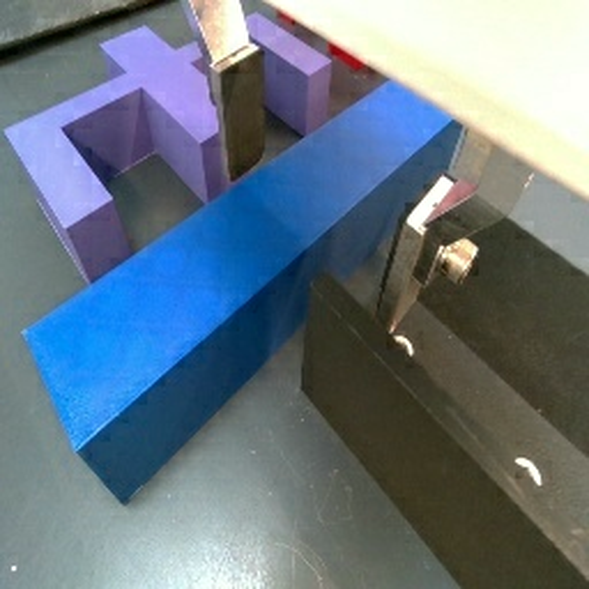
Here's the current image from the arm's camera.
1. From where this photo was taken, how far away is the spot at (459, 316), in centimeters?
14.7
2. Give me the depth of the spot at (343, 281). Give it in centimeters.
16.8
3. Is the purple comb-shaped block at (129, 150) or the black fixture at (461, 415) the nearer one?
black fixture
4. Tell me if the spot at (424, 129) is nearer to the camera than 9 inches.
yep
